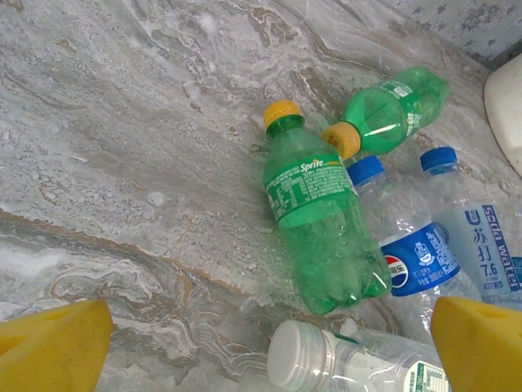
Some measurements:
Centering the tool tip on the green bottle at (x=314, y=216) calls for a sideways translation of 29 mm right.
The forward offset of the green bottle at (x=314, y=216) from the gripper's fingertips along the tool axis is 113 mm.
